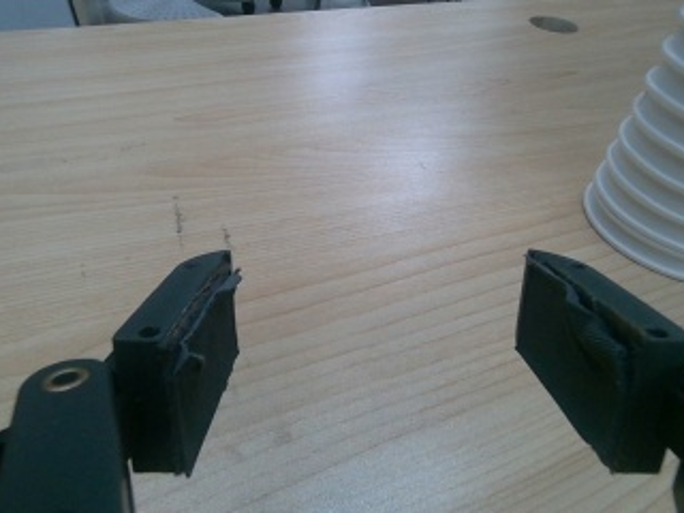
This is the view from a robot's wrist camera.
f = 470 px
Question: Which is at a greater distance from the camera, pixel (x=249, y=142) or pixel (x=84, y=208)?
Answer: Pixel (x=249, y=142) is further.

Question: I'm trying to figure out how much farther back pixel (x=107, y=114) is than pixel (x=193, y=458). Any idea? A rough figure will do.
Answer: 0.22 m.

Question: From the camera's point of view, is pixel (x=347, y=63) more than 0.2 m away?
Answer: yes

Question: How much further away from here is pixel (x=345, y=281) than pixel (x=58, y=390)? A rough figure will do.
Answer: Approximately 0.14 m.

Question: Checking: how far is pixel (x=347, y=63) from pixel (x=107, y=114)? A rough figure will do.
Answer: Looks like 0.19 m.

